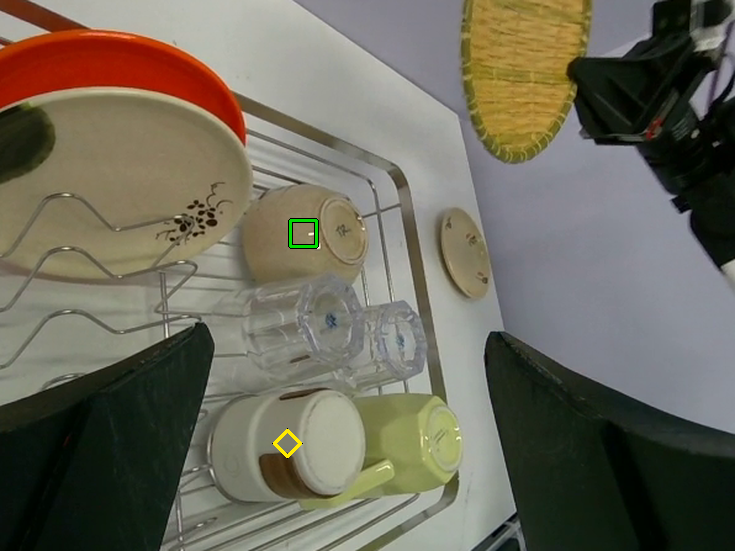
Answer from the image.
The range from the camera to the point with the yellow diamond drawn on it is 29.0 cm.
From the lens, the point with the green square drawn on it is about 38.1 cm away.
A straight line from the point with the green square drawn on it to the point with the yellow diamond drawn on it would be 16.2 cm long.
